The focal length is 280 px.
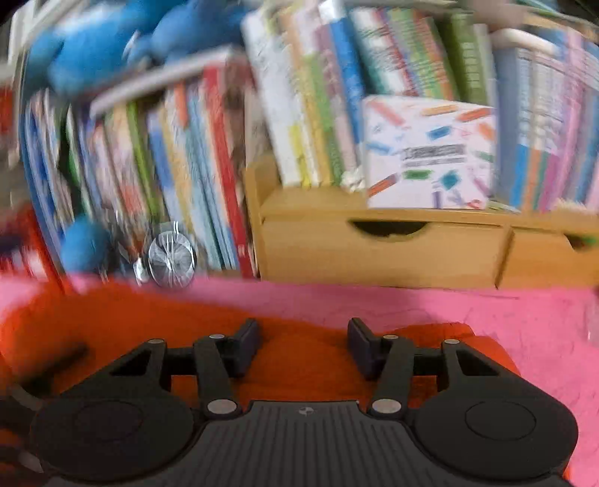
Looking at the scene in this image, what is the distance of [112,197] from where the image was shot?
289mm

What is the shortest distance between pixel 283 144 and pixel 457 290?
0.754ft

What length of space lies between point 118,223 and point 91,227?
3.9cm

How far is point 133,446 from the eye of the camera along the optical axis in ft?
0.120

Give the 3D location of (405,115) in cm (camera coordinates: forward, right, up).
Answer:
(18.3, 7.5, 10.7)

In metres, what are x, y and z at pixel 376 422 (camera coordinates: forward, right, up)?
(0.051, 0.015, -0.035)

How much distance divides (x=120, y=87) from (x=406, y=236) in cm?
33.8

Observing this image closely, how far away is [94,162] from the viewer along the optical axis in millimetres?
263

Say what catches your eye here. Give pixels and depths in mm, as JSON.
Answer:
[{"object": "pink cloth", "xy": [449, 311], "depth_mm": 226}, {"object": "patterned box", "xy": [430, 153], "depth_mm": 194}]

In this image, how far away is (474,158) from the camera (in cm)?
19.0

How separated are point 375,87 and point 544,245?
229 mm

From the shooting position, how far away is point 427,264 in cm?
23.7

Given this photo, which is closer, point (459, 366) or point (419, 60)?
point (459, 366)

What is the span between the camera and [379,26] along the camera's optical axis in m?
0.197

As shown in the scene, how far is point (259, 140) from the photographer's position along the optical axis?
26.0cm

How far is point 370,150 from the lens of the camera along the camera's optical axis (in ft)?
0.656

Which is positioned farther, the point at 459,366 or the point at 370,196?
the point at 370,196

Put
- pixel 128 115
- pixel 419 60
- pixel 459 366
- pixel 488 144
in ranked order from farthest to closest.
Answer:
pixel 128 115 → pixel 419 60 → pixel 488 144 → pixel 459 366
